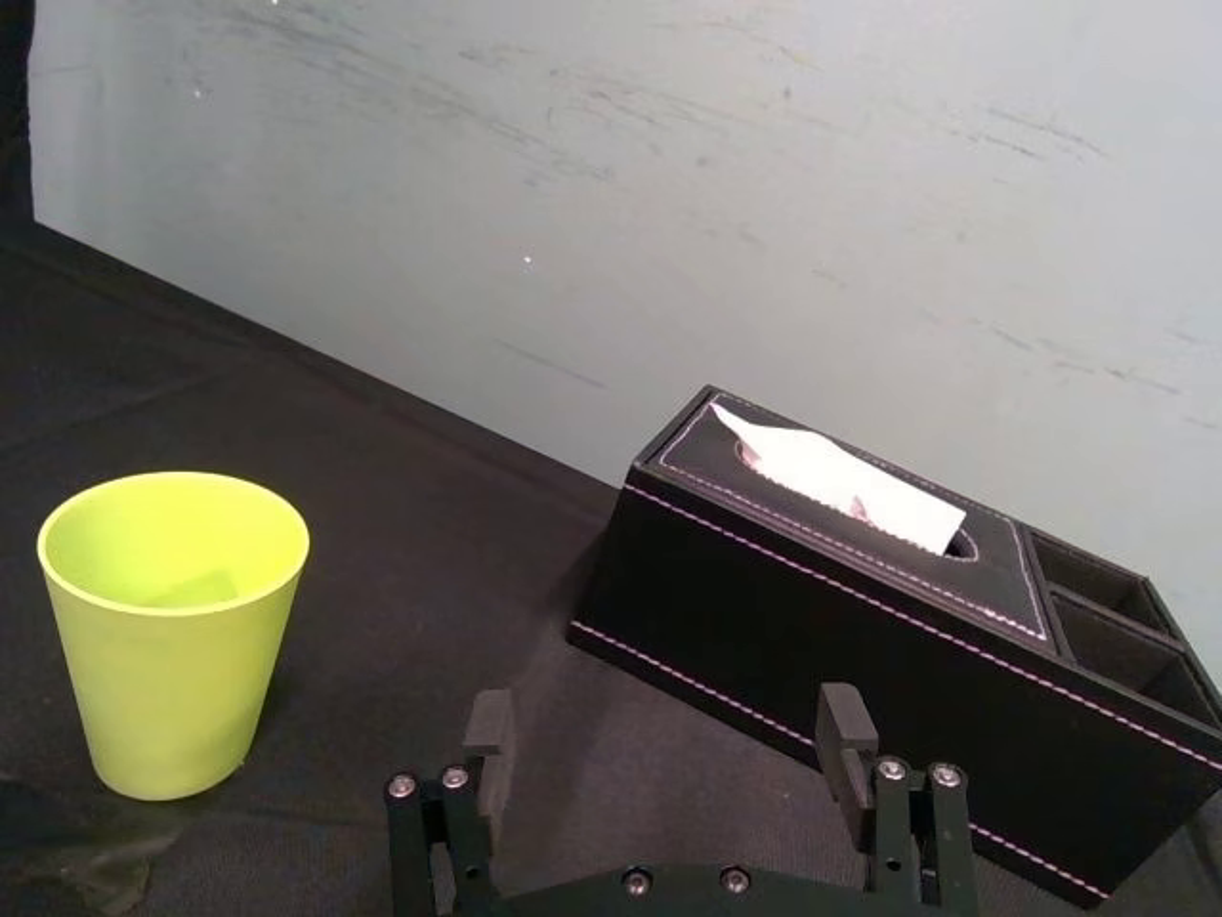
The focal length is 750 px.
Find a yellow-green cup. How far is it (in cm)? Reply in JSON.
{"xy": [172, 633], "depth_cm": 17.9}
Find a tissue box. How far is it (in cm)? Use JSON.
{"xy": [841, 614], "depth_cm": 28.6}
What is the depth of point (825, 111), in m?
0.589
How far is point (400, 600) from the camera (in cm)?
32.7
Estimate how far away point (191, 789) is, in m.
0.222
